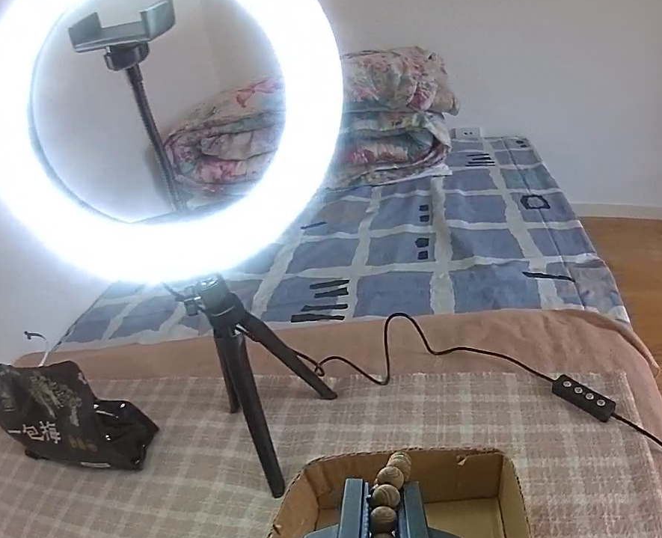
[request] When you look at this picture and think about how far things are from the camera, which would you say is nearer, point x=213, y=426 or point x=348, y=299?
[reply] point x=213, y=426
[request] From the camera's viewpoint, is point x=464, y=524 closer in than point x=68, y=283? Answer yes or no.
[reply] yes
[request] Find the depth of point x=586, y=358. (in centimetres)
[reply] 44.8cm
